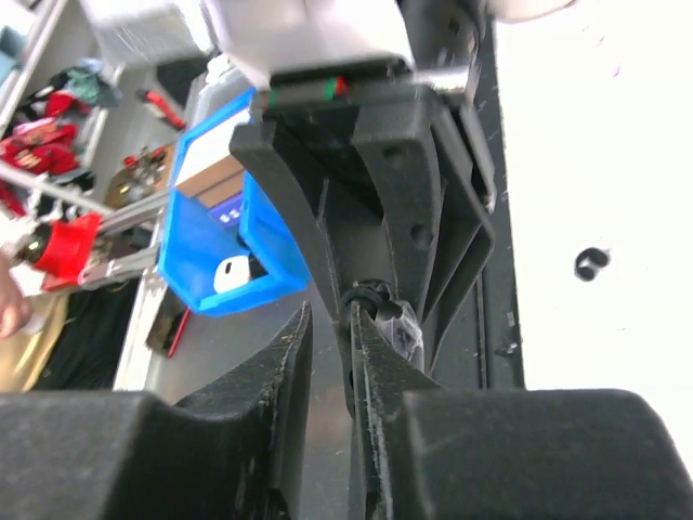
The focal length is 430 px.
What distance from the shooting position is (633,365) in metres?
0.291

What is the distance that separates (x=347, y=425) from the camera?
0.405 m

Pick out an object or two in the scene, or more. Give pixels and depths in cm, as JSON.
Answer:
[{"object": "blue bin", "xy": [218, 239], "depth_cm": 56.7}, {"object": "small black earbud", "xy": [590, 263], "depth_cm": 32.8}, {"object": "case", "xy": [374, 302], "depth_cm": 16.1}]

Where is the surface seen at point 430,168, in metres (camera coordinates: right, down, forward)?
(0.023, -0.027, 0.121)

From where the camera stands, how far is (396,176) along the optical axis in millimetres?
127

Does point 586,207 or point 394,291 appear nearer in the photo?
point 394,291

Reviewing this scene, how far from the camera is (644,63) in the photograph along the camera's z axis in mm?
359

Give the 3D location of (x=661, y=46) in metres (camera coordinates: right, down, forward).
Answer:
(0.264, -0.183, 0.356)

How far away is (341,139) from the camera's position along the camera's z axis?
0.472 feet

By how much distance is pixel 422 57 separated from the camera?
145mm

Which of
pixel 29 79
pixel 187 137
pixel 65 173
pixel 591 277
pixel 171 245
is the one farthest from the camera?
pixel 29 79

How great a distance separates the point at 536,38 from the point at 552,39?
18 millimetres

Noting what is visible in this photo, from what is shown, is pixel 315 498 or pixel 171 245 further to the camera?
pixel 171 245

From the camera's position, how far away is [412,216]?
0.139 meters

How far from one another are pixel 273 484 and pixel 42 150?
199.4cm

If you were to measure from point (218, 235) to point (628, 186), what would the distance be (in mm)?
462

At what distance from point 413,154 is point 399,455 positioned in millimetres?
87

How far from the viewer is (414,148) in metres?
0.116
